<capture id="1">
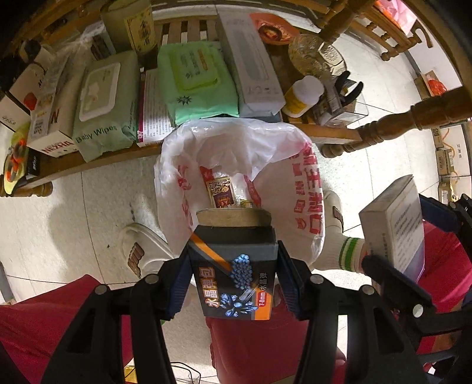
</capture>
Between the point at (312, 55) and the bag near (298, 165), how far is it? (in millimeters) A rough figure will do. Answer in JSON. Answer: {"answer_mm": 255}
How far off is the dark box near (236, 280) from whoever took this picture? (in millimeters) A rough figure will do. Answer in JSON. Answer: {"answer_mm": 100}
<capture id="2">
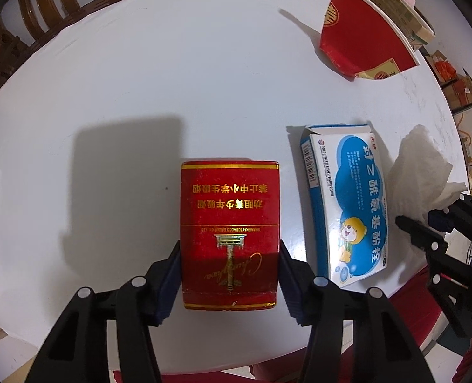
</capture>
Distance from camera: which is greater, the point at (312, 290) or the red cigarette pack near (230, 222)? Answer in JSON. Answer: {"answer": "red cigarette pack near (230, 222)"}
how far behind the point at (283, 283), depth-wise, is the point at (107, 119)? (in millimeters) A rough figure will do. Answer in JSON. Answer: {"answer_mm": 34}
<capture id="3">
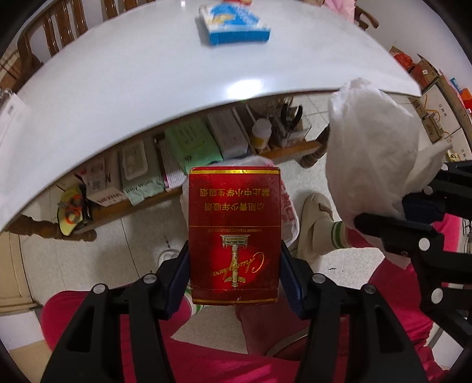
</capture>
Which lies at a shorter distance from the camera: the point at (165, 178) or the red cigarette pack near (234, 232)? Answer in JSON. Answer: {"answer": "red cigarette pack near (234, 232)"}
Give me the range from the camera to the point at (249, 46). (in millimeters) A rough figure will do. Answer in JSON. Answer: {"answer_mm": 135}
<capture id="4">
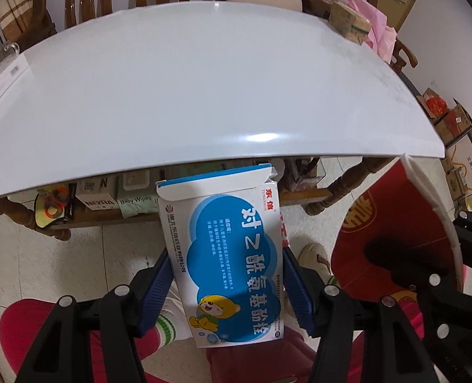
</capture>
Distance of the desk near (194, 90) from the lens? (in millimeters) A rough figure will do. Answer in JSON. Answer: {"answer_mm": 183}
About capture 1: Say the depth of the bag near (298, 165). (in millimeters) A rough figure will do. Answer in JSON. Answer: {"answer_mm": 297}
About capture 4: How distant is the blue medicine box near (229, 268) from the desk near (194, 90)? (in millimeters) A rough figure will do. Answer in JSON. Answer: {"answer_mm": 166}
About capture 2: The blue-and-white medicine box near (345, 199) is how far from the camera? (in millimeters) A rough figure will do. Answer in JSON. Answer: {"answer_mm": 119}
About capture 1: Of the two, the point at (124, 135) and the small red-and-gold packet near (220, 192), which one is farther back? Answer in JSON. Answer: {"answer": "small red-and-gold packet near (220, 192)"}
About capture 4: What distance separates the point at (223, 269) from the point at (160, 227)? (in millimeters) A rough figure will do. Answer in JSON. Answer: {"answer_mm": 582}
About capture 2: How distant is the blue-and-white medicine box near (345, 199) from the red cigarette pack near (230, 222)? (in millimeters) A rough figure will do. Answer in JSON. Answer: {"answer_mm": 81}
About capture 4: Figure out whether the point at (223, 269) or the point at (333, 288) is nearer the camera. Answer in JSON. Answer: {"answer": "point at (333, 288)"}
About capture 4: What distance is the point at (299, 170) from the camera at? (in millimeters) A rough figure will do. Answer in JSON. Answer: {"answer_mm": 499}
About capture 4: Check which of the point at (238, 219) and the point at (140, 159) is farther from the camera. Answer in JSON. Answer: {"answer": "point at (140, 159)"}
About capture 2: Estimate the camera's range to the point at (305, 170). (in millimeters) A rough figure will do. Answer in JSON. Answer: {"answer_mm": 137}
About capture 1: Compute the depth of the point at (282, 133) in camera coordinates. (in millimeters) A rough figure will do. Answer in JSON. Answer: {"answer_mm": 252}
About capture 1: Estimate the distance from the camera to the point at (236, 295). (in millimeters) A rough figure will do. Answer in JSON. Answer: {"answer_mm": 103}
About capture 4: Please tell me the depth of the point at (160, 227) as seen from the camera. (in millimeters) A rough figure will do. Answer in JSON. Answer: {"answer_mm": 627}
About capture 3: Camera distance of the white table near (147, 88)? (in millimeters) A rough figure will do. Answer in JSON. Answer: {"answer_mm": 119}
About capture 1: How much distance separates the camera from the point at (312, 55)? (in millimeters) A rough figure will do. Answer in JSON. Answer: {"answer_mm": 269}
